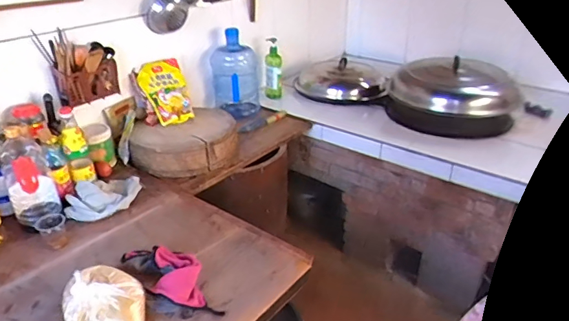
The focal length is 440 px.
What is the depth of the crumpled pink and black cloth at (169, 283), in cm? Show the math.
Edge pixels: (121, 256), (224, 314)
Real size ≈ 27.9 cm
Apparent size = √((224 − 121)² + (314 − 256)²) = 118 px
Depth = focal length × real size / apparent size = 440 × 27.9 / 118 = 104.0 cm
